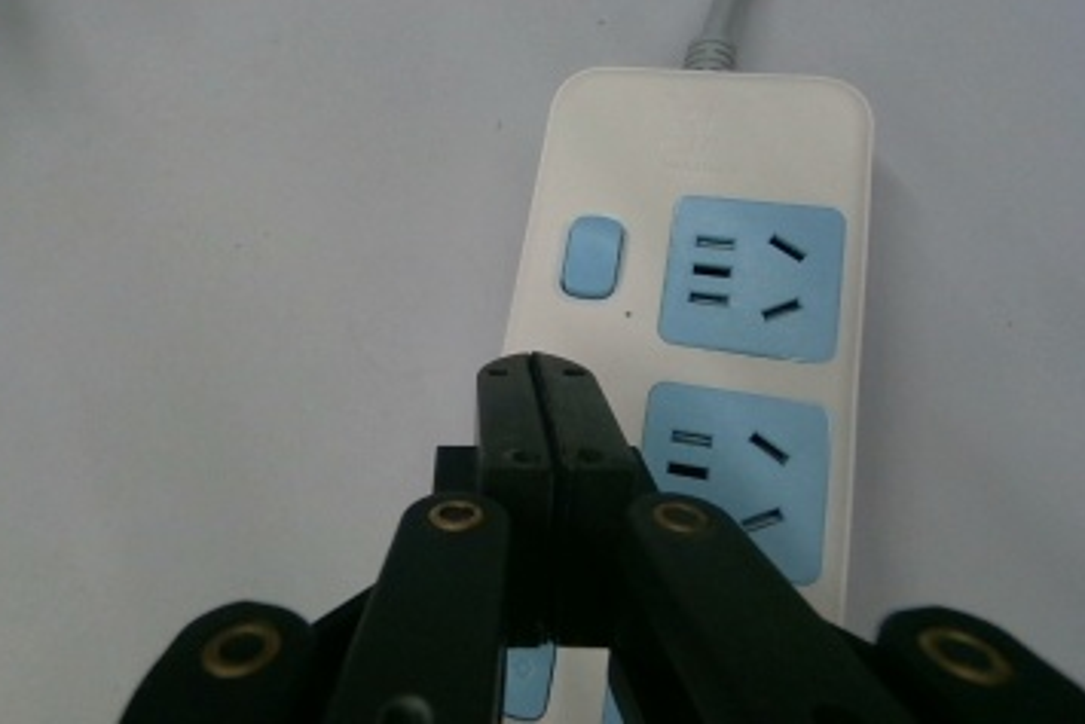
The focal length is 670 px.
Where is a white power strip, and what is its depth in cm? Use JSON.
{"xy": [686, 145], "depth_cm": 14.7}
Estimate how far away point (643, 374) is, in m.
0.135
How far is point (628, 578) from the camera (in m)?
0.065
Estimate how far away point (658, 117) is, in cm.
15.0
